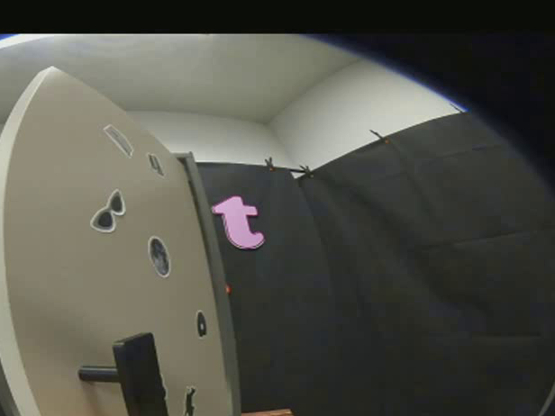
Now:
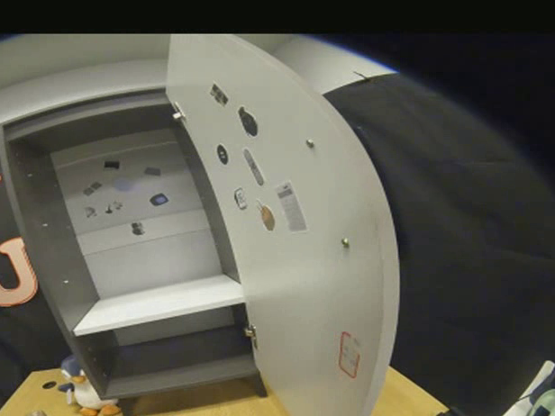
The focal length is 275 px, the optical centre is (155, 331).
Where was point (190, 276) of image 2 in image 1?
hidden
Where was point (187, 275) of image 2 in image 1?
hidden
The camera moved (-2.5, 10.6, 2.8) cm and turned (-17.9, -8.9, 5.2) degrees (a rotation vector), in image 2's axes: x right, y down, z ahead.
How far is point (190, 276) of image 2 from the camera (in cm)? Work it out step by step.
Match in image 1: hidden, so can't triangulate
Depth ≈ 91.6 cm
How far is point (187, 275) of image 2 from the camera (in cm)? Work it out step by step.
Match in image 1: hidden, so can't triangulate
Depth ≈ 91.3 cm
